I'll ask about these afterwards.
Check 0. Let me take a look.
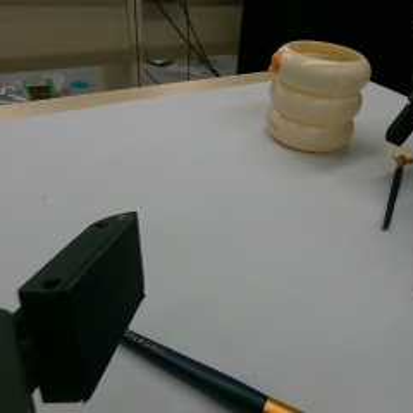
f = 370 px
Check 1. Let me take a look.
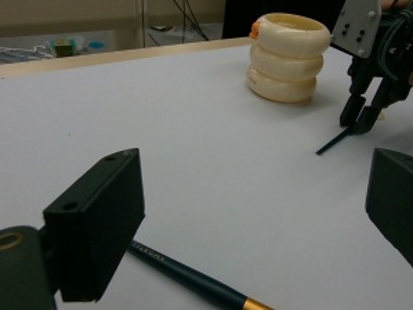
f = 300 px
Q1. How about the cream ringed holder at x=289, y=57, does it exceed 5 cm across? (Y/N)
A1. Y

